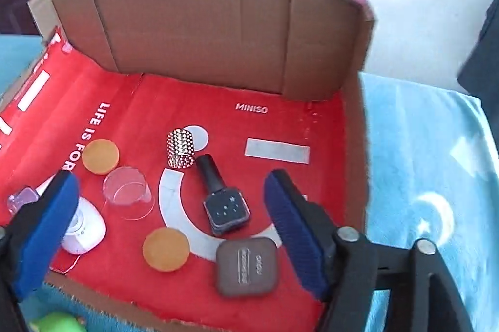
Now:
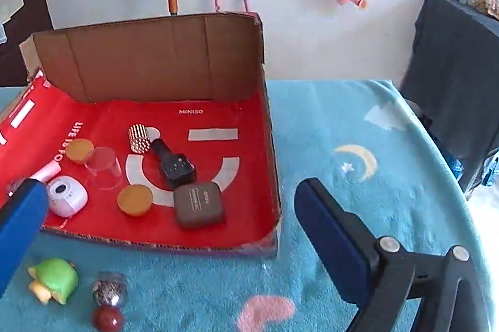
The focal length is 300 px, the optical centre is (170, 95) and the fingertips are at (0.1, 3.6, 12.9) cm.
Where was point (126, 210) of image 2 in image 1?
[153, 262]
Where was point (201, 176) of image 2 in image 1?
[256, 223]
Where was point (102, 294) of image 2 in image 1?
out of view
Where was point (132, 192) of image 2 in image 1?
[162, 241]
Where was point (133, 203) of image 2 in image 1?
[162, 254]
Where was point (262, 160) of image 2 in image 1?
[337, 205]
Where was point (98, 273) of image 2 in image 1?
out of view
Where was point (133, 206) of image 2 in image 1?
[162, 258]
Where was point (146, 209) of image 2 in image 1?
[179, 264]
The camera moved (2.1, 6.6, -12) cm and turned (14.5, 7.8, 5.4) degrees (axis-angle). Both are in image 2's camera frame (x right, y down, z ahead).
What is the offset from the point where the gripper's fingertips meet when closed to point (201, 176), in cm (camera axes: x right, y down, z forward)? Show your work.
Match in image 1: (256, 223)
Lens distortion: significant, but it mostly cancels in the depth
Without the rotation = (256, 223) rotated by (-14.5, -7.8, -5.4) degrees = (239, 311)
Parallax in y = 311 - 176 = 135 px
Pixels from centre = 311 - 95 = 216 px
Depth = (focal length * move down - pixels from centre * move ahead) / parallax = (300 * 6.6 - 216 * (-12)) / 135 = (1980 - (-2592)) / 135 = 4572 / 135 = 33.9 cm
Right of the camera ≈ 3.6 cm
Down from the camera ≈ 9.5 cm
From the fingertips = (right, down, depth) - fingertips = (3.6, 9.5, 33.9) - (0.1, 3.6, 12.9) = (3.5, 5.9, 21.0) cm
Between the fingers? no
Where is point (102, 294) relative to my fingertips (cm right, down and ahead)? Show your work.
Match in image 1: out of view, so can't triangulate
Depth ≈ 20.2 cm
Right of the camera ≈ -5.6 cm
Down from the camera ≈ 16.4 cm
From the fingertips = (right, down, depth) - fingertips = (-5.6, 16.4, 20.2) - (0.1, 3.6, 12.9) = (-5.7, 12.8, 7.3) cm
Between the fingers? no
